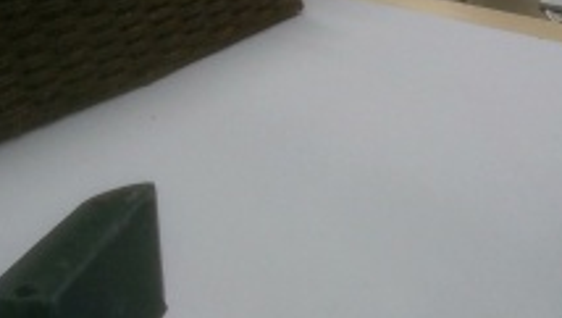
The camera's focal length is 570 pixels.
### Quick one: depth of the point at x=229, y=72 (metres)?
~0.449 m

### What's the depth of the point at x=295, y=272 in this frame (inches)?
~10.3 in

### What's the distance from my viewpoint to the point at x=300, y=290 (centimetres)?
~25.3 cm

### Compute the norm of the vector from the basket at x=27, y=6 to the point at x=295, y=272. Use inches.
~9.8 in

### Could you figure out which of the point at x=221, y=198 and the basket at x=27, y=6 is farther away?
the basket at x=27, y=6

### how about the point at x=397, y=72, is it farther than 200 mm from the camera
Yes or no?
yes

